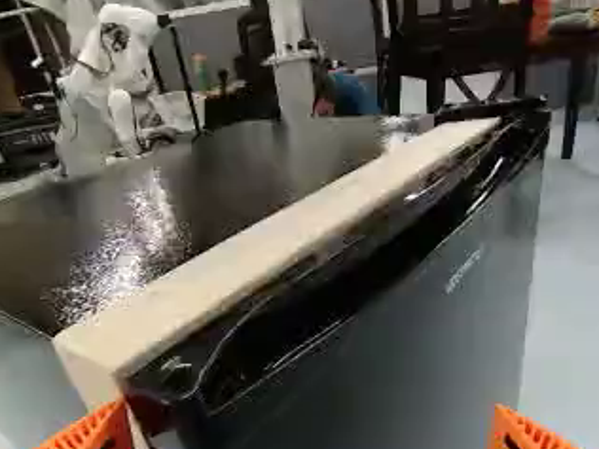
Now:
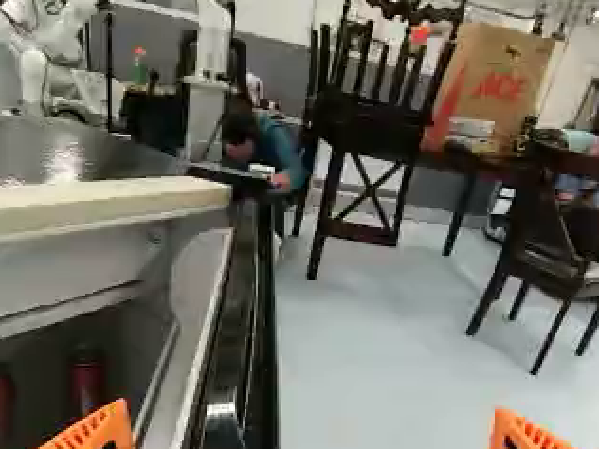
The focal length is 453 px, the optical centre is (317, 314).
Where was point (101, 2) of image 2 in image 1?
[161, 19]
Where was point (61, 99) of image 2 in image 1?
[148, 129]
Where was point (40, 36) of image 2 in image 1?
[117, 75]
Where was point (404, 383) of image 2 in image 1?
[591, 306]
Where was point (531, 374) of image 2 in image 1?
out of view
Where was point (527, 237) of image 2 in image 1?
out of view
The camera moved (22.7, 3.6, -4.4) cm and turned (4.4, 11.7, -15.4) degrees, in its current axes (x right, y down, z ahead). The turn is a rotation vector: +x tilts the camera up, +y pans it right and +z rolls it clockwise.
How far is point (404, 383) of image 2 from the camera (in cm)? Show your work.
Same point in image 1: (591, 306)
Lens distortion: small
With the camera's turn undone = (591, 306) rotated by (-4.4, -11.7, 15.4) degrees = (468, 395)
Shift in x = 468 - 404 = 64 px
Pixels from centre = 468 - 317 = 151 px
Depth = (focal length * move right - pixels from centre * move ahead) / shift = (453 * 22.7 - 151 * (-4.4)) / 64 = (10283.1 - (-664.4)) / 64 = 10947.5 / 64 = 171.1 cm
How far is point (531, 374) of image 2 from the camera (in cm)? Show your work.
Same point in image 1: out of view, so can't triangulate
Depth: about 195.8 cm
